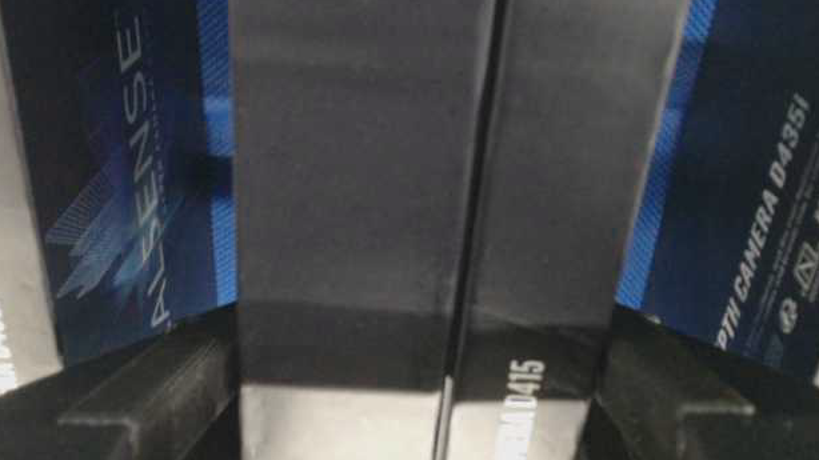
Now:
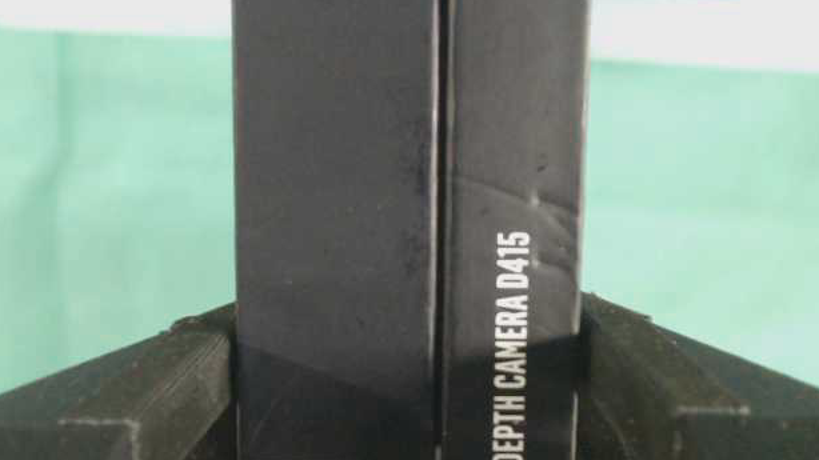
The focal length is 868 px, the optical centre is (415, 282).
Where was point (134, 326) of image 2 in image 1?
out of view
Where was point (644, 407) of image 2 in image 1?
on the gripper
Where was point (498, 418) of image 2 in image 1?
out of view
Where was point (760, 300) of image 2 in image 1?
out of view
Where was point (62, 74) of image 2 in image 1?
out of view
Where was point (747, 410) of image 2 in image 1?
on the gripper
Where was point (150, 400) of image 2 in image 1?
on the gripper
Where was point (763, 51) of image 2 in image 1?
out of view
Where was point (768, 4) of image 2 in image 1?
out of view
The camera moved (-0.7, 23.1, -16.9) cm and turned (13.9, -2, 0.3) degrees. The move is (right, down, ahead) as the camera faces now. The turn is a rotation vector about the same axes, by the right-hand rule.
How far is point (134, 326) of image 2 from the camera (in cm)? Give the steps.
Same point in image 1: out of view, so can't triangulate
Estimated depth ~ 49.0 cm
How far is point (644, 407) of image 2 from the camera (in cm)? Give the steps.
Same point in image 1: it moves with the camera, so can't triangulate
Estimated depth ~ 11.2 cm
